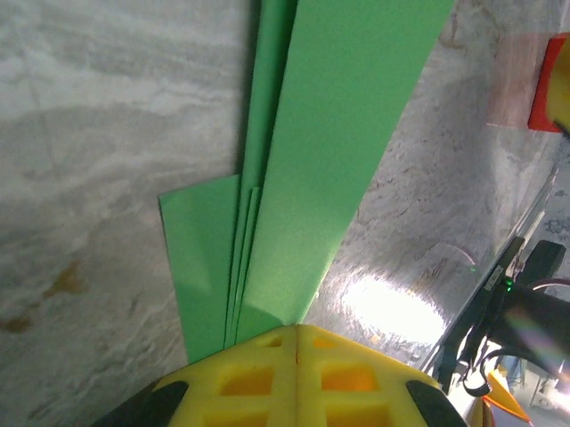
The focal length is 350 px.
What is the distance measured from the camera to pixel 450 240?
187 mm

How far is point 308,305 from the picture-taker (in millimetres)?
93

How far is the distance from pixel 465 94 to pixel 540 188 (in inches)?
14.34

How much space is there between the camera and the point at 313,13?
0.062 meters

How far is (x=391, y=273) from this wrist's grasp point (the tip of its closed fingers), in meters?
0.060

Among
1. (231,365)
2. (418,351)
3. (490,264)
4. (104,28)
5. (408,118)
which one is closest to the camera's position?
(104,28)

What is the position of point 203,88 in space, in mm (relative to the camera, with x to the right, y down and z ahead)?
(-13, -20, 54)

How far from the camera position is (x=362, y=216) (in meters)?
0.105

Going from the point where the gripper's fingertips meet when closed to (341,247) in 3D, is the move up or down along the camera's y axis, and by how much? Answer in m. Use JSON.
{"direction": "up", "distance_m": 0.025}

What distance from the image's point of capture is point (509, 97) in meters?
0.193

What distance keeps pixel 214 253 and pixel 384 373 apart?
3.9cm

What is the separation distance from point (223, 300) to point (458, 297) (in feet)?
0.754

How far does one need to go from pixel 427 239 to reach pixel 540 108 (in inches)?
6.40

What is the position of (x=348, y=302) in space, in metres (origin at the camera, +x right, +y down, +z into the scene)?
(0.020, 0.029, 0.116)

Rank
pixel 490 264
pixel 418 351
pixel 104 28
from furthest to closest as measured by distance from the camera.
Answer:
1. pixel 490 264
2. pixel 418 351
3. pixel 104 28

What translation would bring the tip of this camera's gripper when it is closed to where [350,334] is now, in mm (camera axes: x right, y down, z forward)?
(21, 8, 32)

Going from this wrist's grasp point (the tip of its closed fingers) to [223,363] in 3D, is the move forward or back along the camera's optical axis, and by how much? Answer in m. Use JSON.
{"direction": "back", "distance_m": 0.022}

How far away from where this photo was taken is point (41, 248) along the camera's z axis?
4.4 centimetres

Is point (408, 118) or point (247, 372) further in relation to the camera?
point (408, 118)

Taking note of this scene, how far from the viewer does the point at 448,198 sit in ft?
0.535

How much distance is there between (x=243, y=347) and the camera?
3.01 inches

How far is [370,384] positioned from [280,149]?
4.9 cm

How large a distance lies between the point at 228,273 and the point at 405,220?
85 mm

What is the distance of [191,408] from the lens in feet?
0.183

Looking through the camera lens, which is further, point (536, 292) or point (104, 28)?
point (536, 292)

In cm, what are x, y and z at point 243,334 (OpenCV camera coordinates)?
(-1.0, 2.7, 7.8)

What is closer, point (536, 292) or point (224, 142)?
point (224, 142)
